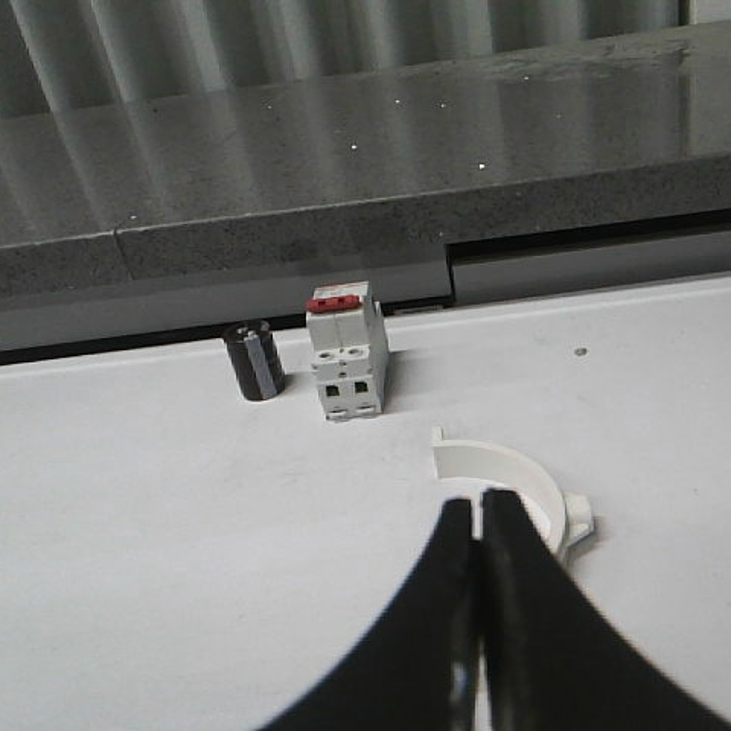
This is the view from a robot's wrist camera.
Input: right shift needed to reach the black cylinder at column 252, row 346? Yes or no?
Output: no
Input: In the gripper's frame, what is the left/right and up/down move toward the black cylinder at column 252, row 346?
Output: 146 mm to the left, 94 mm down
